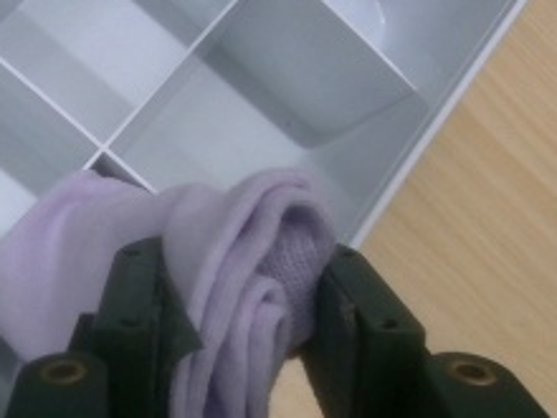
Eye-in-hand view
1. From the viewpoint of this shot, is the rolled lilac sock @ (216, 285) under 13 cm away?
Yes.
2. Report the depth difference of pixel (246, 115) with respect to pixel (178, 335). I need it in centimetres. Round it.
Around 14 cm.
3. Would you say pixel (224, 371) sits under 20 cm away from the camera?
Yes.
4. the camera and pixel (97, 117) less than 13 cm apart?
No.
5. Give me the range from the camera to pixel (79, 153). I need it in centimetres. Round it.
Around 15 cm.
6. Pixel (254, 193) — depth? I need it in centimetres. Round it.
Around 9 cm.
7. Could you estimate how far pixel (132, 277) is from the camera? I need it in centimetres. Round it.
Around 8 cm.
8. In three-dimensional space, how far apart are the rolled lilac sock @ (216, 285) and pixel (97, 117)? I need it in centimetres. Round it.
Around 13 cm.
